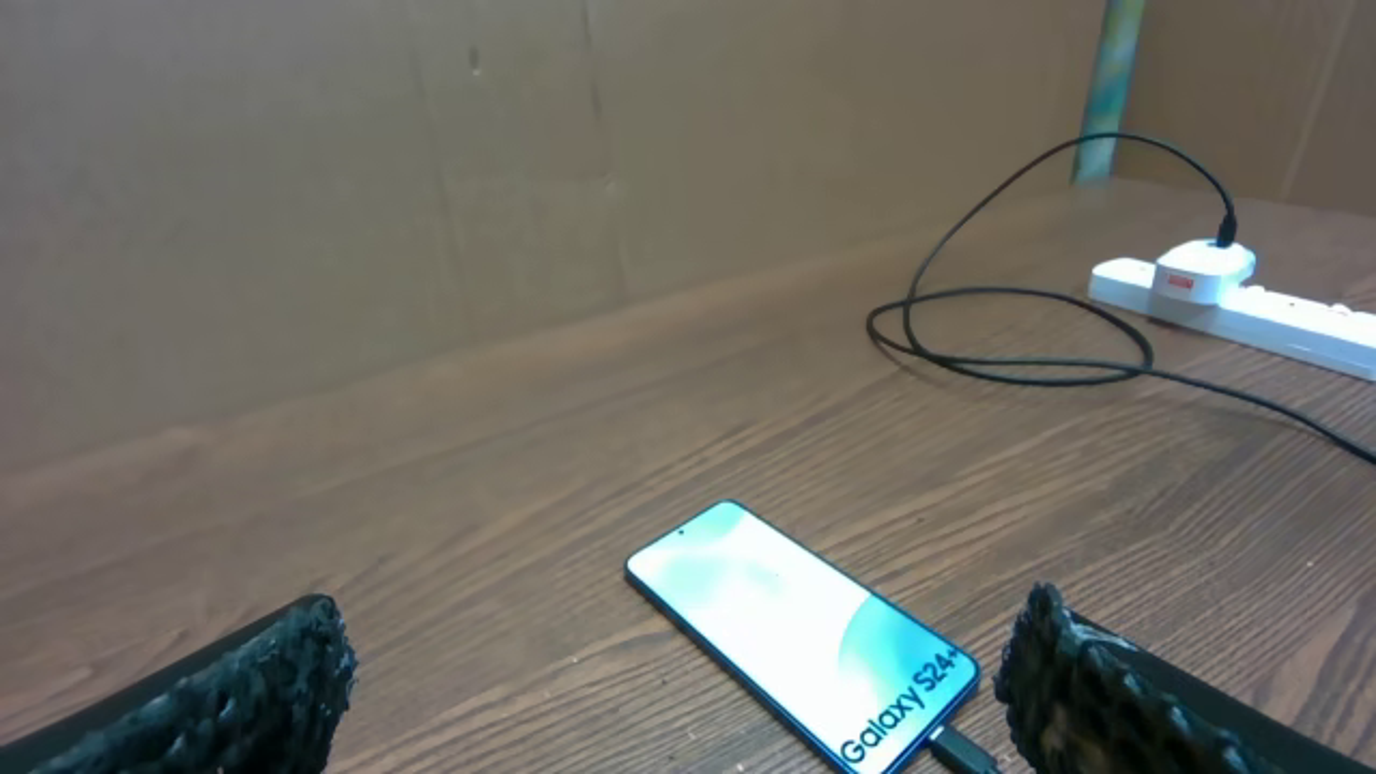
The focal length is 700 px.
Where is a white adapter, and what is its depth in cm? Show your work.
Position in the image: (1187, 291)
Endpoints: (1230, 338), (1254, 255)
Size in the image = √((1254 − 1230)² + (338 − 255)²) = 86 px
Actual size ≈ 6.6 cm
Distance = focal length × actual size ÷ size in the image = 700 × 6.6 ÷ 86 = 53.7 cm
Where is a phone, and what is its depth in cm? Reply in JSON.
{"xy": [863, 678], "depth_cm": 27.9}
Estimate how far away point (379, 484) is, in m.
0.441
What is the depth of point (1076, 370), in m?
0.498
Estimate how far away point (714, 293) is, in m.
0.686
